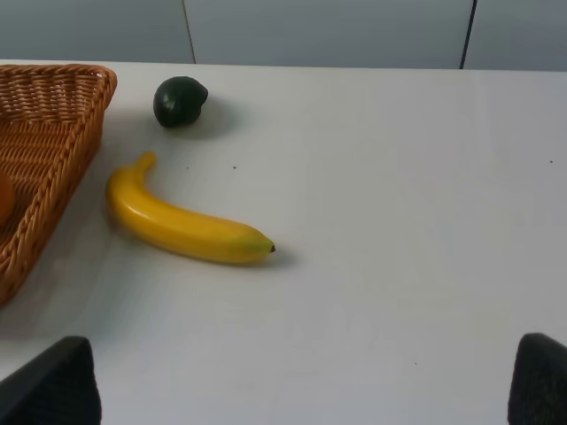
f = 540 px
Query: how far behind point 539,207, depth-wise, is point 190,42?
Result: 0.305 m
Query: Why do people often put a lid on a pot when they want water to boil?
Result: The lid keeps heat and steam in, so the water boils faster.
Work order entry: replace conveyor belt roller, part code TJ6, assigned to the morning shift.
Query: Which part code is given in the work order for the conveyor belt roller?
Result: The part code is TJ6.
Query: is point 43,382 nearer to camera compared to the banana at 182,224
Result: Yes
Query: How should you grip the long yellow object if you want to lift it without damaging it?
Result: Close the gripper gently across its middle, using just enough force to hold it without bruising it.
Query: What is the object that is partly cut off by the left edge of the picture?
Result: It is a brown woven basket.
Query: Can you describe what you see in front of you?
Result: I see a white surface with a yellow banana and a dark green rounded object on it, part of a brown woven basket at the left, and dark gripper fingers at the bottom corners.
